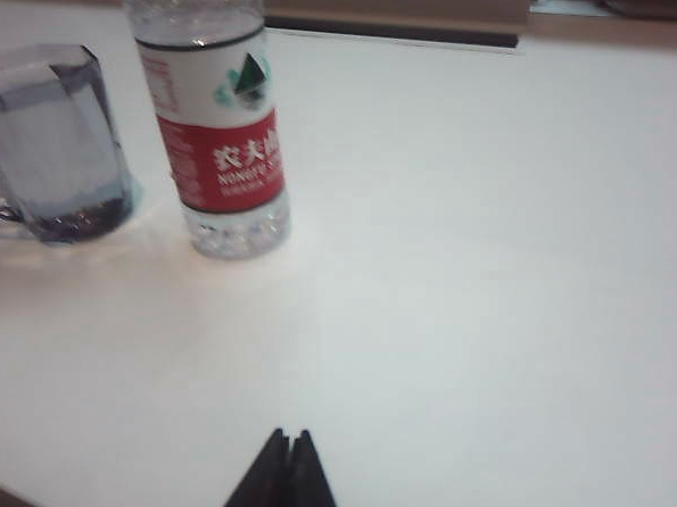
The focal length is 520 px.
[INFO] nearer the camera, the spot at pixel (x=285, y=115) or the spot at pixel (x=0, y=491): The spot at pixel (x=0, y=491).
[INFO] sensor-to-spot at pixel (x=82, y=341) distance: 26 cm.
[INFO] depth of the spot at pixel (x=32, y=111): 27 cm.
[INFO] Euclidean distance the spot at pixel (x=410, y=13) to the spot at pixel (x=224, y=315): 54 cm.
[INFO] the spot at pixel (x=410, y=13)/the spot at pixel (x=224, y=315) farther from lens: The spot at pixel (x=410, y=13).
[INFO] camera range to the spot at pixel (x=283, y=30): 65 cm.
